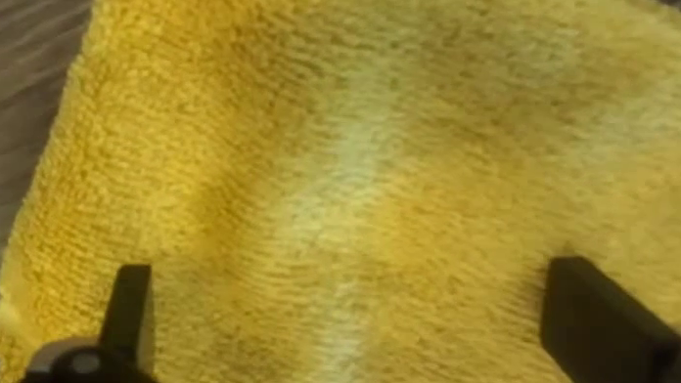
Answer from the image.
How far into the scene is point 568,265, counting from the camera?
Somewhere near 162 millimetres.

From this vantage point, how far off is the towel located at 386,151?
It's 160 millimetres away.

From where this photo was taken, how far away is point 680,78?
The camera is 159 millimetres from point 680,78.

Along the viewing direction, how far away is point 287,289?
It's roughly 167 millimetres from the lens.

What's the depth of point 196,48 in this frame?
Looks like 154 millimetres.

